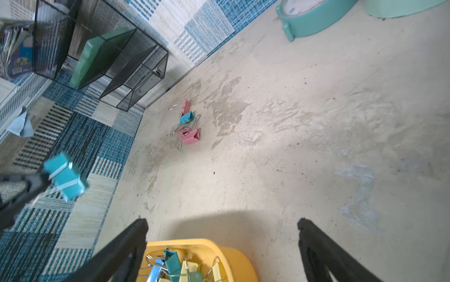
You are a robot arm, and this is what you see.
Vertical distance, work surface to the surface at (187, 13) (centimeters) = 12.1
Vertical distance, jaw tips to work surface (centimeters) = 13.4
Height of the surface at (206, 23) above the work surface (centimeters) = 6.4
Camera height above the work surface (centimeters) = 21.6
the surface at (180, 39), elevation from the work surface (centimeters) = 8.8
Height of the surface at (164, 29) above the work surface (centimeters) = 14.2
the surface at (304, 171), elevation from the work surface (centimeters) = 0.0
